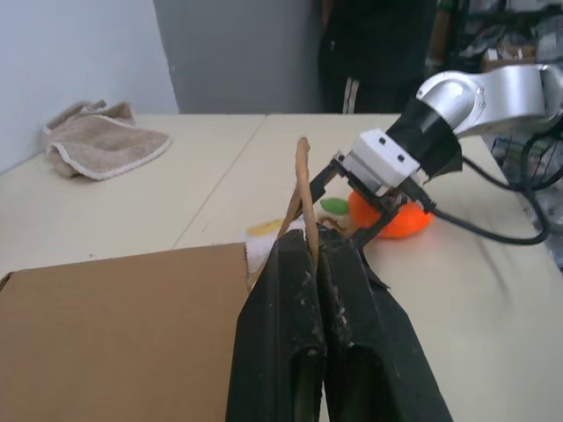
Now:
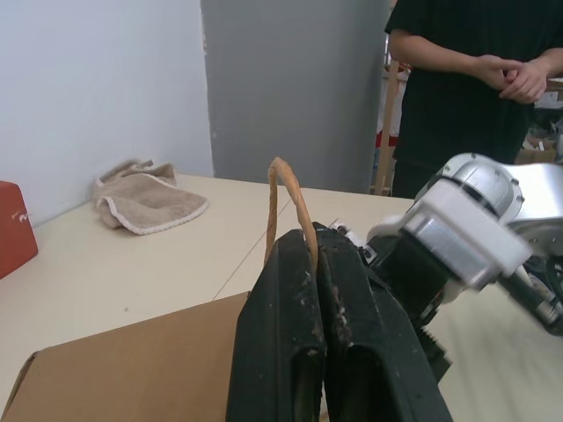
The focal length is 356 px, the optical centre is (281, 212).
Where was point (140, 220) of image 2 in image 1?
[97, 164]
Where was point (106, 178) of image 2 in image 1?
[55, 124]
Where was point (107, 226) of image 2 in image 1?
[63, 175]
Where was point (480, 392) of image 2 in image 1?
[456, 295]
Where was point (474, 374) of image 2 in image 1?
[450, 279]
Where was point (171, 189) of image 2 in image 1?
[129, 129]
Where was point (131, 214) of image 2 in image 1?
[86, 160]
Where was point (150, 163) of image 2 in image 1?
[103, 103]
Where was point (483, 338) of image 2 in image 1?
[459, 244]
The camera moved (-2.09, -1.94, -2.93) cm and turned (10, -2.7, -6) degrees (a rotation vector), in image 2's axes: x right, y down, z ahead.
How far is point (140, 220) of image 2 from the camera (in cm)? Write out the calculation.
Same point in image 1: (97, 164)
Lens distortion: small
Without the rotation = (97, 164) rotated by (-10, 2.7, 6) degrees = (122, 209)
Shift in x = 122 − 140 = -18 px
Pixels from centre = 122 − 281 = -159 px
Depth = (focal length × move right − pixels from centre × move ahead) ÷ shift = (356 × (-2.09) − (-159) × (-2.93)) ÷ (-18) = (-744.04 − 465.87) ÷ (-18) = -1209.91 ÷ (-18) = 67.2 cm
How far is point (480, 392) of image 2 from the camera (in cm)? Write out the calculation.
Same point in image 1: (456, 295)
Lens distortion: small
Without the rotation = (456, 295) rotated by (-10, 2.7, 6) degrees = (476, 388)
Shift in x = 476 − 480 = -4 px, too small to triangulate
Depth by eye ≈ 33.6 cm
